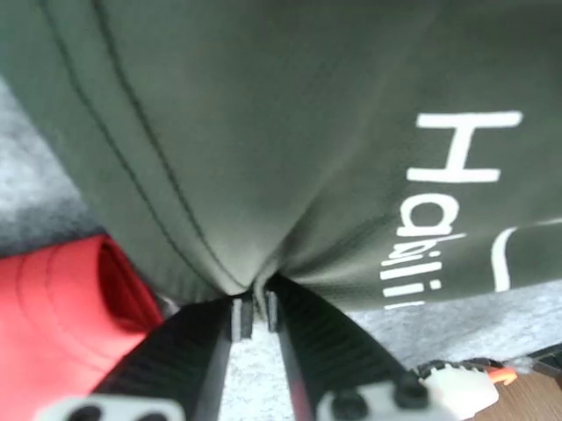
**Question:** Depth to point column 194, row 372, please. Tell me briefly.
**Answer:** In this image, the depth of point column 194, row 372 is roughly 3.5 inches.

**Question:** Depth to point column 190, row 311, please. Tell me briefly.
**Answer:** In this image, the depth of point column 190, row 311 is roughly 4.3 inches.

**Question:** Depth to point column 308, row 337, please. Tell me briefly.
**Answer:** In this image, the depth of point column 308, row 337 is roughly 3.9 inches.

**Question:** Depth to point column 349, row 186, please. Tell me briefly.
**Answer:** In this image, the depth of point column 349, row 186 is roughly 4.5 inches.

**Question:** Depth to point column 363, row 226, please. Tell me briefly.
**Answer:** In this image, the depth of point column 363, row 226 is roughly 4.8 inches.

